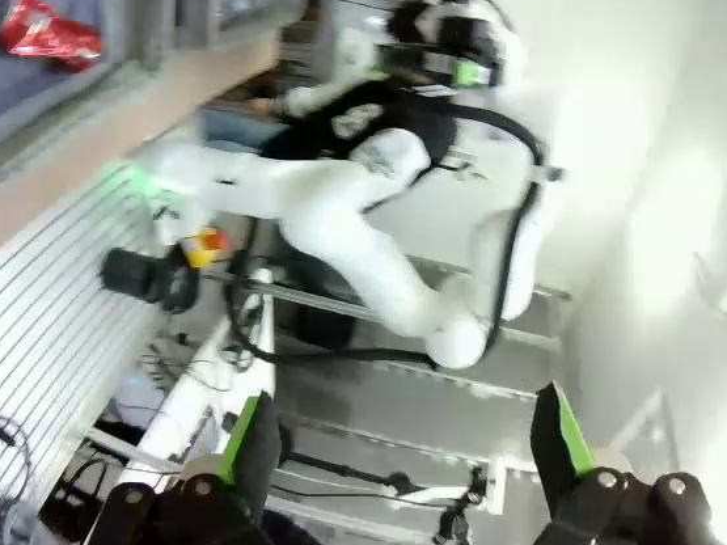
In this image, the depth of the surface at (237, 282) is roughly 107 centimetres.
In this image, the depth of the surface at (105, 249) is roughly 75 centimetres.
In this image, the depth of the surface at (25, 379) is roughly 59 centimetres.
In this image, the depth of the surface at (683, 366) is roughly 197 centimetres.
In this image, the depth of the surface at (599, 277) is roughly 349 centimetres.
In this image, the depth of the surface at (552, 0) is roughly 266 centimetres.
